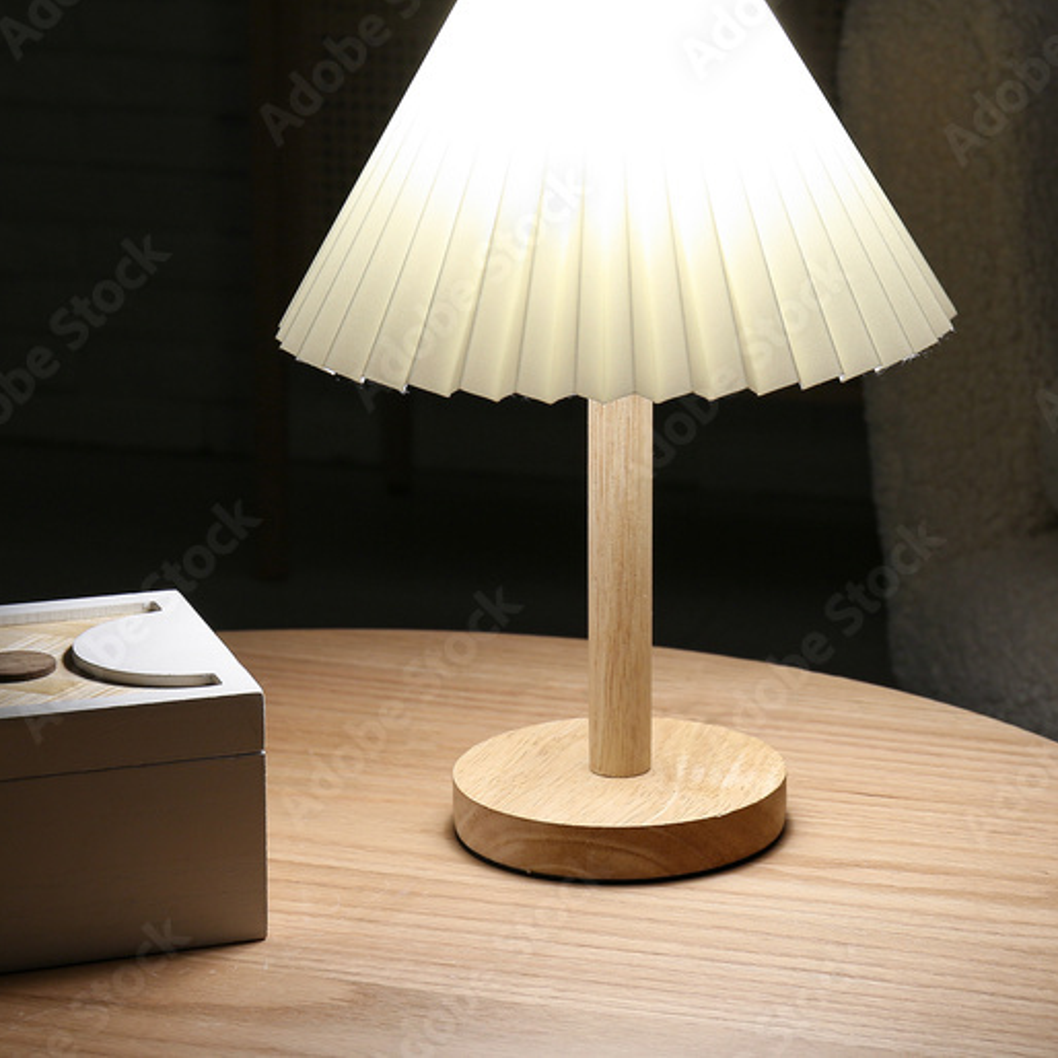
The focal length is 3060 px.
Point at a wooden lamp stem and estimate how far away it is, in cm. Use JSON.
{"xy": [620, 750], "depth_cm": 112.5}
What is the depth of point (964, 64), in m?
1.65
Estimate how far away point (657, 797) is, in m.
1.11
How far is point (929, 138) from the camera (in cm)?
165.5
